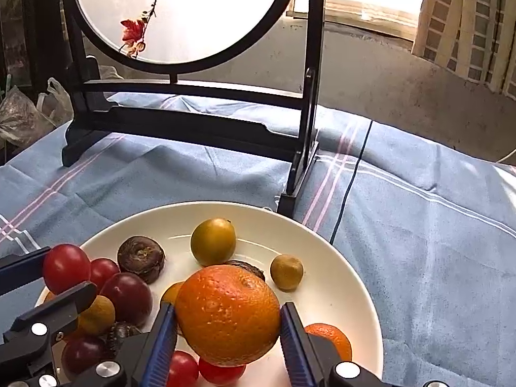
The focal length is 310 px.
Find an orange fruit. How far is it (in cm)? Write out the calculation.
Location: (228, 317)
Endpoints: (192, 275), (263, 354)
Size in the image = √((263 - 192)² + (354 - 275)²) = 106 px
Real size ≈ 4.1 cm
Depth = focal length × real size / size in the image = 310 × 4.1 / 106 = 12.0 cm
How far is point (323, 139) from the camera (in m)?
0.436
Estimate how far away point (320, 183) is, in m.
0.371
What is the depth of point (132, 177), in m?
0.379
